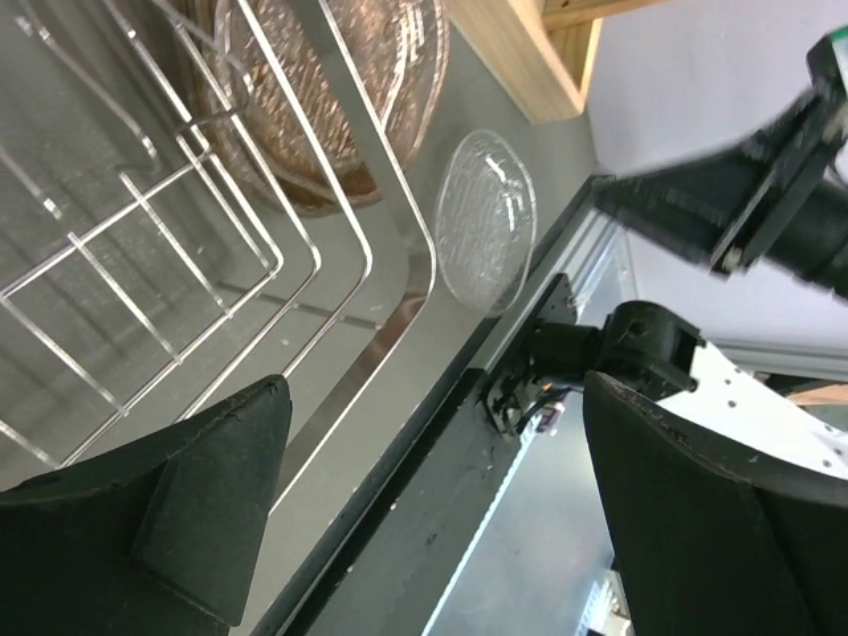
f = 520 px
### Quick one: lateral offset from the jaws to the dish rack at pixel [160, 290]? Report lengths in inches.
5.1 inches left.

### how far ahead along the gripper direction is the dish rack
Report lengths in inches.
Roughly 3.3 inches.

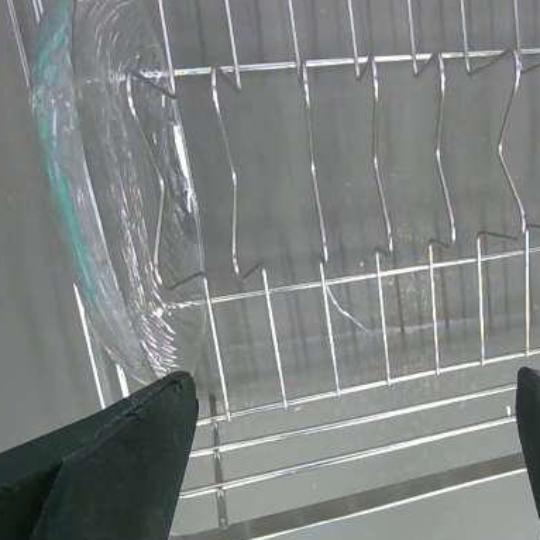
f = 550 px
### Quick one: lateral offset from the jaws to the dish rack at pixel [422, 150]? Report lengths in inches.
1.5 inches right.

### how far ahead along the gripper direction is the dish rack
Report lengths in inches.
Roughly 7.6 inches.

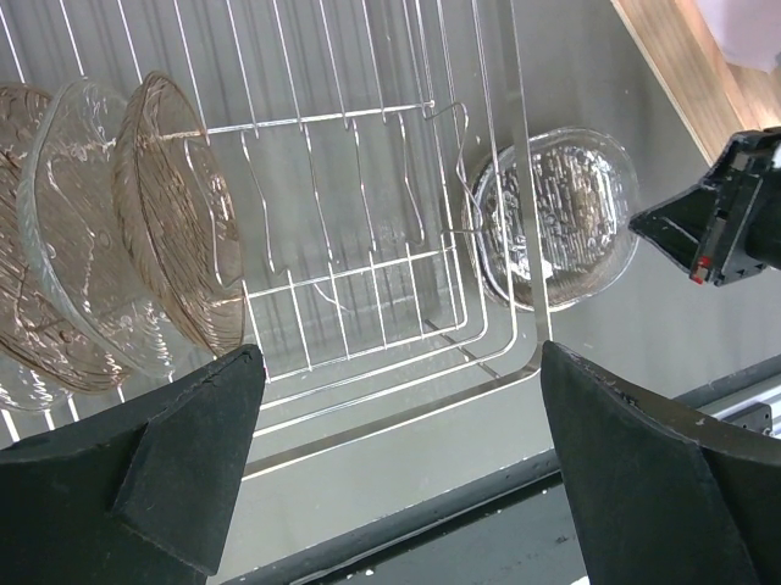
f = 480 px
### Quick one: lateral offset from the jaws to the dish rack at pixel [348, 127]? Report lengths in inches.
1.6 inches left.

### how far ahead along the gripper direction is the dish rack
Report lengths in inches.
Roughly 9.6 inches.

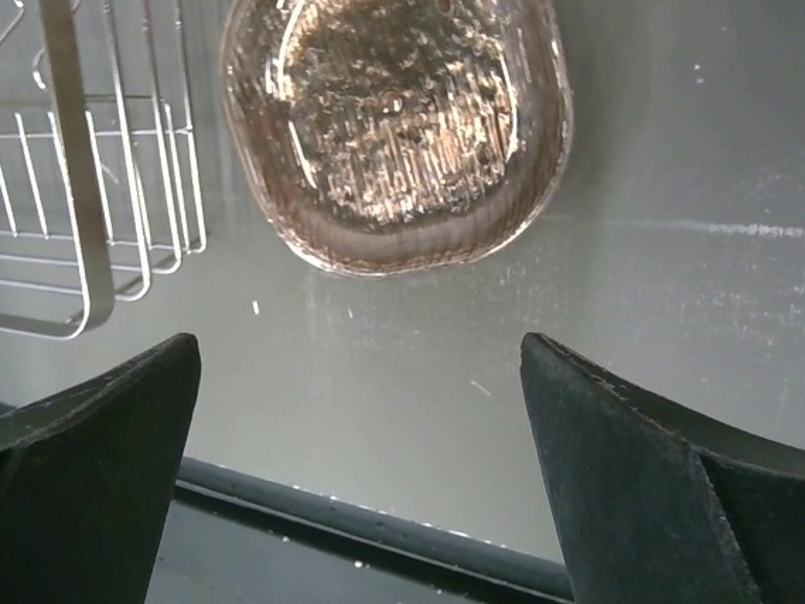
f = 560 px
### Quick one: lateral offset from the jaws to the brown plate at pixel [396, 98]? Report lengths in inches.
0.6 inches right.

### how far ahead along the gripper direction is the dish rack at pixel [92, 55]
Report lengths in inches.
Roughly 8.9 inches.

